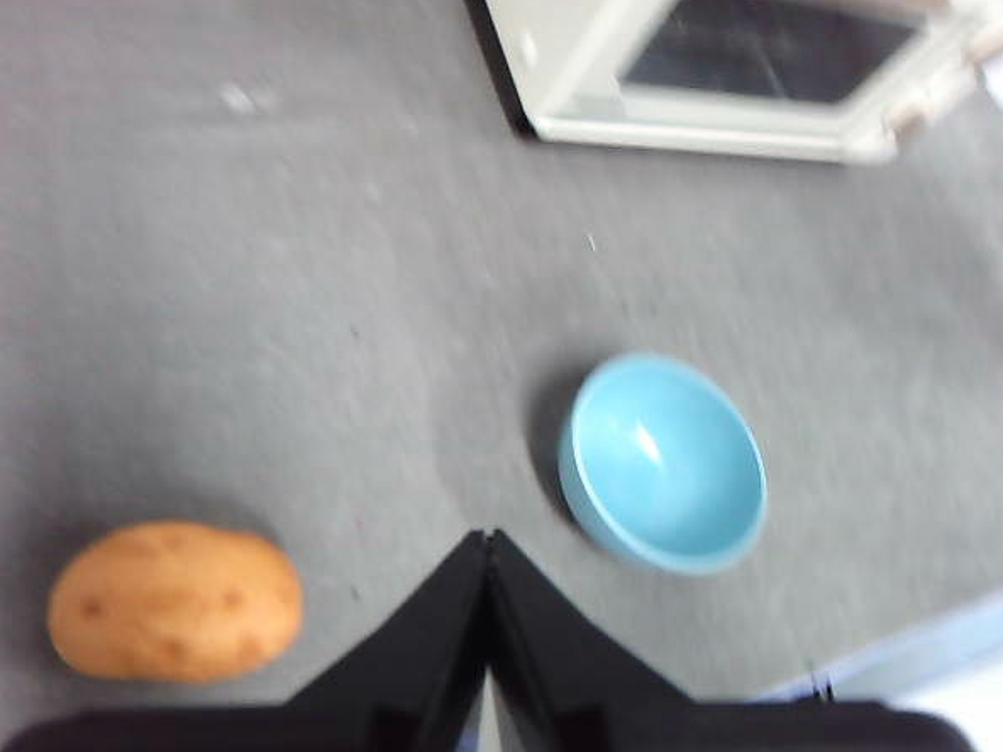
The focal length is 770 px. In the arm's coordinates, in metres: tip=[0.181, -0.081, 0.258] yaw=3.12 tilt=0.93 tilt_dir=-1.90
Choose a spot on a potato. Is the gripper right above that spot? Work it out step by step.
Potato: pixel (173, 600)
Spot straight below the gripper: (273, 743)
Offset right in the picture ≈ -0.049 m
Offset up in the picture ≈ 0.042 m
Picture right, in the arm's axes = (cos(yaw), sin(yaw)) = (cos(3.12), sin(3.12)) = (-1.000, 0.022)
Picture up, in the arm's axes = (-sin(yaw), cos(yaw)) = (-0.022, -1.000)
Move = offset right × picture right + offset up × picture up = -0.049 × (-1.000, 0.022) + 0.042 × (-0.022, -1.000) = (0.048, -0.043) m
Target = tip + move = (0.181, -0.081) + (0.048, -0.043) = (0.229, -0.124) m
Distance to move = √(0.048² + (-0.043)²) = 0.064 m
Lined up (within 0.02 m)? 0.064 ≥ 0.02, so no
